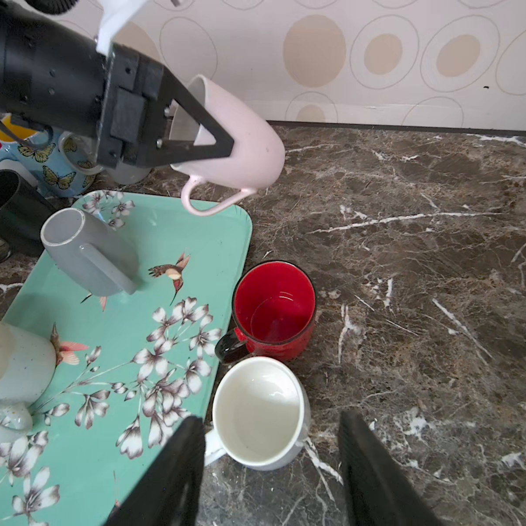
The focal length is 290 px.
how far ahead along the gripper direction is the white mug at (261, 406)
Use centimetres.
12.1
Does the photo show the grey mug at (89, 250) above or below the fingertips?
above
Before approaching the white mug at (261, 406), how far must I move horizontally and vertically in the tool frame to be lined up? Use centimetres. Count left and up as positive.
(+0.9, -14.1)
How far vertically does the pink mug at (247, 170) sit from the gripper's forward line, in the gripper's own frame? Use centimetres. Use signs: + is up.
+3.4
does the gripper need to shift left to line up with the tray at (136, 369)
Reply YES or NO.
YES
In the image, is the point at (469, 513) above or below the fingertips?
below
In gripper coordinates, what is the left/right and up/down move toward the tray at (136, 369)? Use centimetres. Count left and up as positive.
(+16.7, -18.5)
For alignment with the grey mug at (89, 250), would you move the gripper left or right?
left
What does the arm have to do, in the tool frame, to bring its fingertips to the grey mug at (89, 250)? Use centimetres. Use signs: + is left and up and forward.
(+21.5, -5.6, +24.9)
